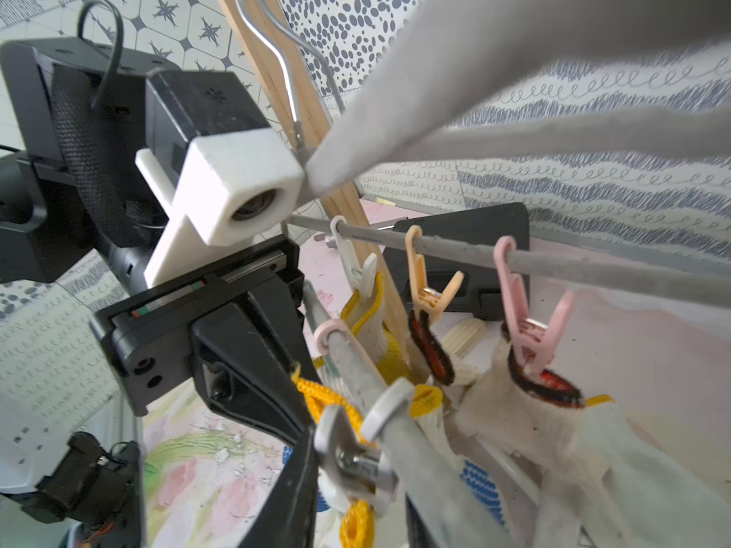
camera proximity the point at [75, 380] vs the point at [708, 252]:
The point at [708, 252].
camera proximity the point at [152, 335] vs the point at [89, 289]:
The point at [152, 335].
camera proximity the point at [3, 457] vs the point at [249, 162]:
The point at [249, 162].
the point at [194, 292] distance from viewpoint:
13.7 cm.
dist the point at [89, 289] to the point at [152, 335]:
70.9 cm.
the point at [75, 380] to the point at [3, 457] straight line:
37.0 cm.
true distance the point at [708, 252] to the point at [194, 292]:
56.4 cm.
